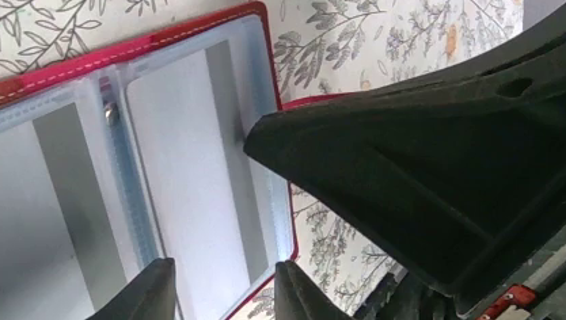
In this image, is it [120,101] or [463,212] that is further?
[463,212]

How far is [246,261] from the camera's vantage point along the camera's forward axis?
0.205 meters

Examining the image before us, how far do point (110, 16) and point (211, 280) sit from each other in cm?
8.8

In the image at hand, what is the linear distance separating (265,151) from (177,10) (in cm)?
5.1

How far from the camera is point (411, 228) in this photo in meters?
0.189

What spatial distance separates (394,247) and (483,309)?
3.2 centimetres

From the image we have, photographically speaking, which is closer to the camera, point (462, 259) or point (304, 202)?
point (462, 259)

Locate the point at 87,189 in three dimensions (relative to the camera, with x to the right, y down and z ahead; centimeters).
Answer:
(-4.9, 0.7, 14.3)

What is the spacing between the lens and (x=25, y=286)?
13.0 centimetres

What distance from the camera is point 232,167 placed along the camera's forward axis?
194mm

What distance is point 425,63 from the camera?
359 mm

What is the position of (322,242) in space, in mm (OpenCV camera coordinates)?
(18, 38, 272)

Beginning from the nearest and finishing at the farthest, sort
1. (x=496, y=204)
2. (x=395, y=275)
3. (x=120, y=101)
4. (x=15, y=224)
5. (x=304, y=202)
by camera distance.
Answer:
(x=15, y=224)
(x=120, y=101)
(x=496, y=204)
(x=304, y=202)
(x=395, y=275)

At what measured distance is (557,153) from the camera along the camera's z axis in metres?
0.166

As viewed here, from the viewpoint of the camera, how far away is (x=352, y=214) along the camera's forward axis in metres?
0.190

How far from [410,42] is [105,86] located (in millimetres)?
225

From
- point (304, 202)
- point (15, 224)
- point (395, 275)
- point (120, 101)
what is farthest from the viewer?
point (395, 275)

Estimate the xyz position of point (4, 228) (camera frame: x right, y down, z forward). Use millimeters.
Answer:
(-62, 15, 124)

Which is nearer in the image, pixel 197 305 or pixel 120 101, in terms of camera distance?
pixel 120 101

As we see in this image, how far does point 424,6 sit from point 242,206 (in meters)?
0.201

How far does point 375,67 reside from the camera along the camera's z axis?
0.981 feet

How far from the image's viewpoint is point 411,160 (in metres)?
0.180
